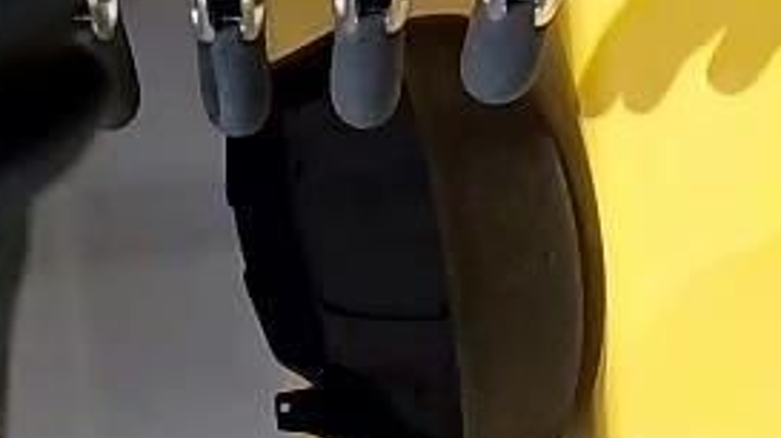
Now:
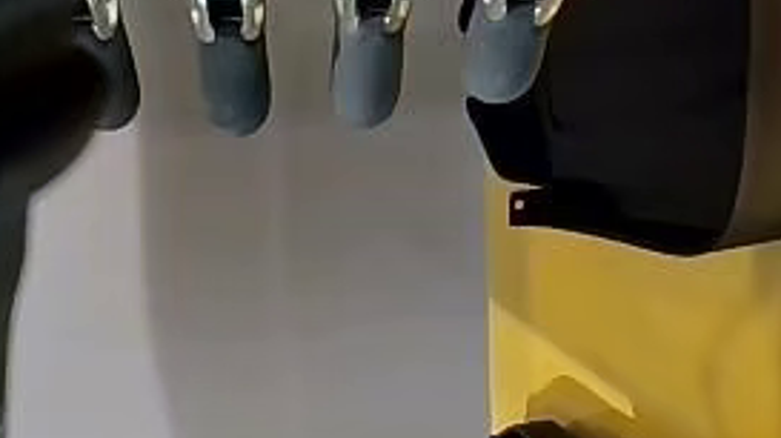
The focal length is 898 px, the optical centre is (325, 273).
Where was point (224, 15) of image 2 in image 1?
on the gripper
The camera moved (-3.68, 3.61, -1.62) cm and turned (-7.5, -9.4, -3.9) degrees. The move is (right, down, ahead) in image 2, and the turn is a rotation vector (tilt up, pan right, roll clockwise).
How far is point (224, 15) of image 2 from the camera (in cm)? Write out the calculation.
Same point in image 1: it moves with the camera, so can't triangulate
Depth ~ 17.2 cm
